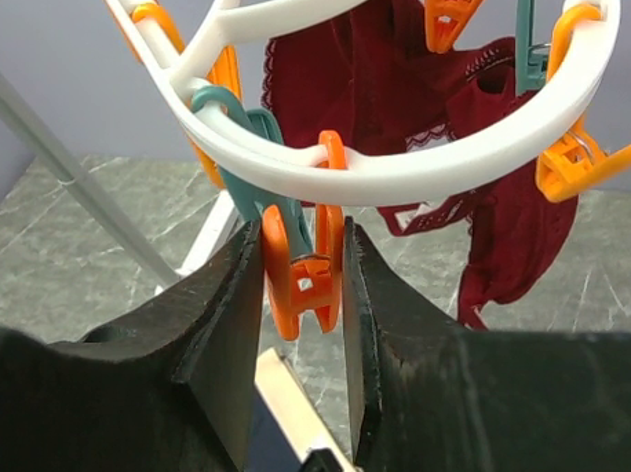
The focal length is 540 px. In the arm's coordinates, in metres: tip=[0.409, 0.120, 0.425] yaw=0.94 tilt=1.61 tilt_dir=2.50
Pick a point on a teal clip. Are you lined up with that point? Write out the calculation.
Teal clip: pixel (251, 200)
Spot straight below the gripper: (302, 236)
Offset right in the picture ≈ -0.010 m
Offset up in the picture ≈ 0.005 m
Picture right, in the arm's axes = (cos(yaw), sin(yaw)) = (cos(0.94), sin(0.94)) = (0.590, 0.808)
Picture up, in the arm's axes = (-sin(yaw), cos(yaw)) = (-0.808, 0.590)
Move = offset right × picture right + offset up × picture up = -0.010 × (0.590, 0.808) + 0.005 × (-0.808, 0.590) = (-0.010, -0.005) m
New position = tip + move = (0.409, 0.120) + (-0.010, -0.005) = (0.399, 0.115) m
Distance to move = √((-0.010)² + (-0.005)²) = 0.011 m
Lined up (within 0.02 m)? 0.011 < 0.02, so yes
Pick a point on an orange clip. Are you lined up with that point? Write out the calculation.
Orange clip: pixel (573, 164)
Spot straight below the gripper: (302, 236)
Offset right in the picture ≈ 0.075 m
Offset up in the picture ≈ 0.015 m
Picture right, in the arm's axes = (cos(yaw), sin(yaw)) = (cos(0.94), sin(0.94)) = (0.590, 0.808)
Picture up, in the arm's axes = (-sin(yaw), cos(yaw)) = (-0.808, 0.590)
Move = offset right × picture right + offset up × picture up = 0.075 × (0.590, 0.808) + 0.015 × (-0.808, 0.590) = (0.032, 0.069) m
New position = tip + move = (0.409, 0.120) + (0.032, 0.069) = (0.441, 0.189) m
Distance to move = √(0.032² + 0.069²) = 0.076 m
Lined up (within 0.02 m)? 0.076 ≥ 0.02, so no
